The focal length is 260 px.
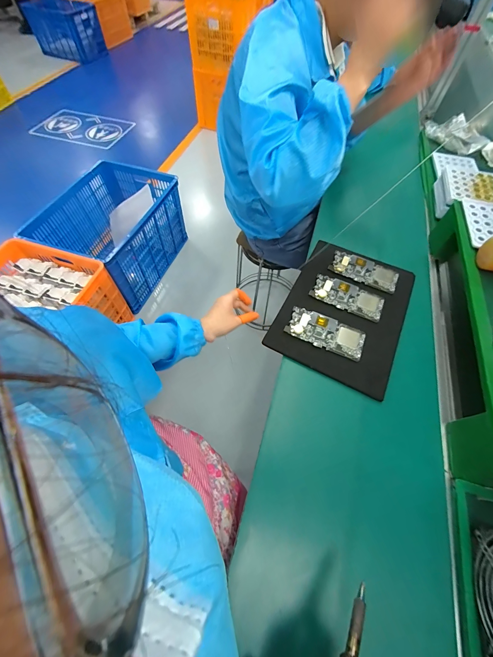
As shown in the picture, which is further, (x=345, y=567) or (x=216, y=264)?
(x=216, y=264)

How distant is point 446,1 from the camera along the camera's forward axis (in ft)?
1.39

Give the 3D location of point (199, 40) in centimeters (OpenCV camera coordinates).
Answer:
(-32.8, -202.8, 184.6)

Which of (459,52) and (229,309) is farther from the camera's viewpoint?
(459,52)

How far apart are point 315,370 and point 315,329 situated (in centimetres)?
8.4

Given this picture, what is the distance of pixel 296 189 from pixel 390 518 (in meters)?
0.59

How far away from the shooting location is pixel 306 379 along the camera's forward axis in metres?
0.51

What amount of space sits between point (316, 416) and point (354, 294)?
0.923ft

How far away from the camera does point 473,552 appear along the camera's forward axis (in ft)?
1.16

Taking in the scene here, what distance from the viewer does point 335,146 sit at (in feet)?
1.55

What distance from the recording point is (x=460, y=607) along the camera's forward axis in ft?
1.11

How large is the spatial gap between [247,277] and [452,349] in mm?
1062

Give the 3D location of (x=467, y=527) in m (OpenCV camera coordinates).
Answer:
(0.316, 0.285, 0.375)

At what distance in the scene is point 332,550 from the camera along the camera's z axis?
1.287 ft

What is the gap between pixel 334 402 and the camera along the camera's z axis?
49.2 cm

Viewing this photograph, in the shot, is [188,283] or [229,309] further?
[188,283]

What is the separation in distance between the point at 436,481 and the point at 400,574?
144 millimetres

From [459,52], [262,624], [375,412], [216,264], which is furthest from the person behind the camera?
[216,264]

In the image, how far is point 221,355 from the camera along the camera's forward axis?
1240 mm

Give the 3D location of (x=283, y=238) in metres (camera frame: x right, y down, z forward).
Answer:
(0.120, -0.294, 0.858)

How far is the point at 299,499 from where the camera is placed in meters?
0.42

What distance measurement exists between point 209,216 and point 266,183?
1769mm

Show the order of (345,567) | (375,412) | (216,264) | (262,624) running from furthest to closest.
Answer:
1. (216,264)
2. (375,412)
3. (345,567)
4. (262,624)
